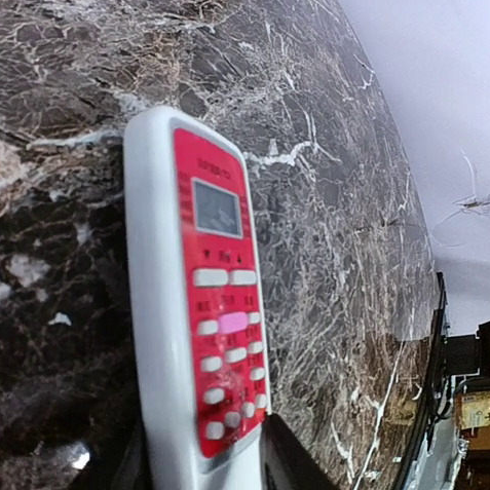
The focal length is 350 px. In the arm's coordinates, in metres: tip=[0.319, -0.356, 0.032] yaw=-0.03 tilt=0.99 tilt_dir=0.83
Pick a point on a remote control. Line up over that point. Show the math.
Remote control: at (191, 246)
Where the gripper would land: (204, 431)
Gap right in the picture: about -0.011 m
Gap up in the picture: about 0.053 m
Picture right, in the arm's axes = (cos(yaw), sin(yaw)) = (cos(-0.03), sin(-0.03)) = (1.000, -0.030)
Picture up, in the arm's axes = (-sin(yaw), cos(yaw)) = (0.030, 1.000)
Move = gap right * picture right + gap up * picture up = -0.011 * (1.000, -0.030) + 0.053 * (0.030, 1.000) = (-0.009, 0.053) m
Goal = tip + move = (0.319, -0.356) + (-0.009, 0.053) = (0.310, -0.303) m
Distance to move = sqrt((-0.009)^2 + 0.053^2) = 0.054 m
Lined up before moving (within 0.02 m)? 0.054 >= 0.02, so no
